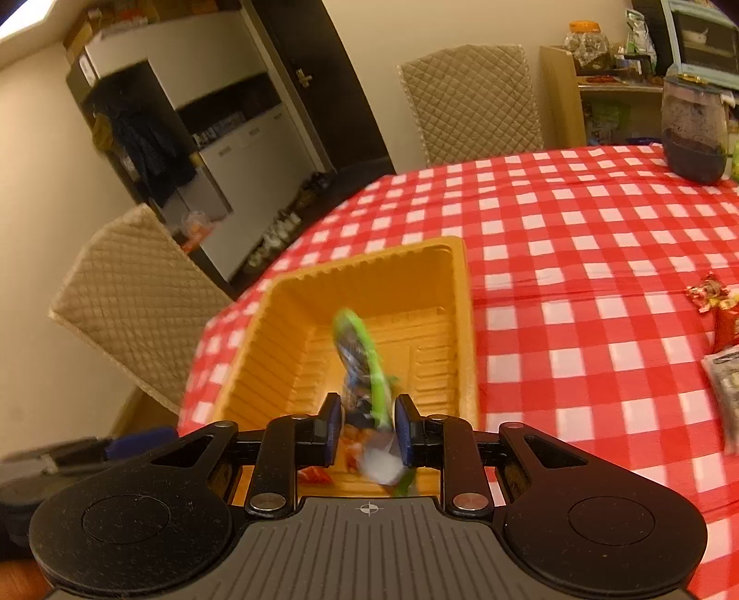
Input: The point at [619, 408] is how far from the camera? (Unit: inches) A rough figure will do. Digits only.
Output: 8
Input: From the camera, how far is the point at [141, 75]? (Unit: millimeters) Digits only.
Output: 1423
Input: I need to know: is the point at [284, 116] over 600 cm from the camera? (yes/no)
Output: no
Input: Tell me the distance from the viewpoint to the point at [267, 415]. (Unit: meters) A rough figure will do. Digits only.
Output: 0.31
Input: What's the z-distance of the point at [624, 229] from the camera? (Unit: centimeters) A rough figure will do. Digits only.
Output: 32
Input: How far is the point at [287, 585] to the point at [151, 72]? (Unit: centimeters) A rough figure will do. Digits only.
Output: 251
